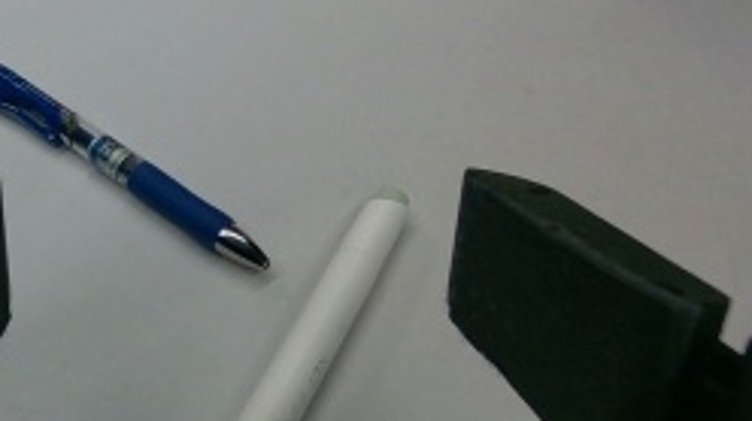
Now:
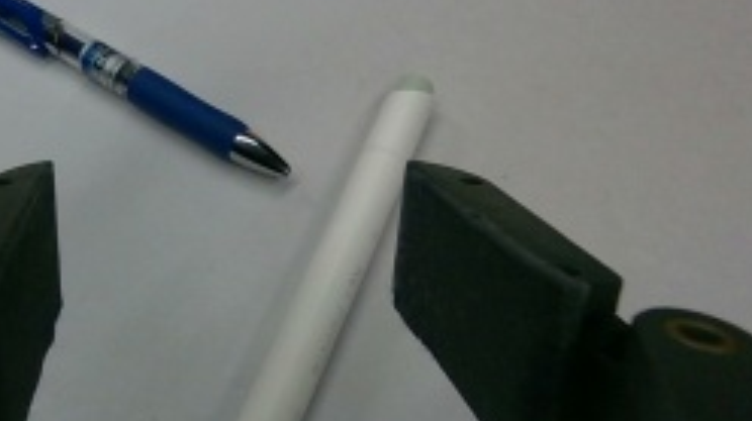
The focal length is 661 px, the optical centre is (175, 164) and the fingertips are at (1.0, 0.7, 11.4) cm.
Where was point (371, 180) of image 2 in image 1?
[343, 277]
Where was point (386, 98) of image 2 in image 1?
[365, 206]
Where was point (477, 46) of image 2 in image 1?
[453, 167]
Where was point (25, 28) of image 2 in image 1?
[44, 120]
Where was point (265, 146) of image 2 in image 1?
[248, 241]
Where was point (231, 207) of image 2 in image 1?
[213, 295]
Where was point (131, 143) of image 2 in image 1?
[127, 230]
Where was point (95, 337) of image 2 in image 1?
[69, 405]
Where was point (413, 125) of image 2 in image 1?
[388, 232]
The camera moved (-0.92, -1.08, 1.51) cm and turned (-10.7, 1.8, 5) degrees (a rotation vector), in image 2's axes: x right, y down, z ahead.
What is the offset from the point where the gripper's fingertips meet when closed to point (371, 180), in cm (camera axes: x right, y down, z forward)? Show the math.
In image 1: (343, 277)
Lens distortion: small
Without the rotation = (343, 277) rotated by (10.7, -1.8, -5) degrees = (323, 138)
Parallax in x = 323 - 371 = -48 px
Pixels from centre = 323 - 175 = 148 px
Depth = (focal length × move right - pixels from centre × move ahead) / parallax = (661 × (-0.92) - 148 × 1.51) / (-48) = (-608.12 - 223.48) / (-48) = -831.6 / (-48) = 17.3 cm
Right of the camera = (x - centre x) × depth / focal length = (371 - 175) × 17.3 / 661 = 5.1 cm
Down from the camera = (y - centre y) × depth / focal length = (180 - 164) × 17.3 / 661 = 0.4 cm
From the fingertips = (right, down, depth) - fingertips = (5.1, 0.4, 17.3) - (1.0, 0.7, 11.4) = (4.1, -0.3, 5.9) cm
Between the fingers? no
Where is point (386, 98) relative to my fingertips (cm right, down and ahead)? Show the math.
In image 1: (365, 206)
Lens distortion: small
Without the rotation = (365, 206) rotated by (10.7, -1.8, -5) degrees = (342, 67)
Parallax in x = 342 - 386 = -44 px
Pixels from centre = 342 - 175 = 167 px
Depth = (focal length × move right - pixels from centre × move ahead) / parallax = (661 × (-0.92) - 167 × 1.51) / (-44) = (-608.12 - 252.17) / (-44) = -860.29 / (-44) = 19.6 cm
Right of the camera = (x - centre x) × depth / focal length = (386 - 175) × 19.6 / 661 = 6.3 cm
Down from the camera = (y - centre y) × depth / focal length = (98 - 164) × 19.6 / 661 = -2.0 cm
From the fingertips = (right, down, depth) - fingertips = (6.3, -2.0, 19.6) - (1.0, 0.7, 11.4) = (5.3, -2.7, 8.2) cm
Between the fingers? no
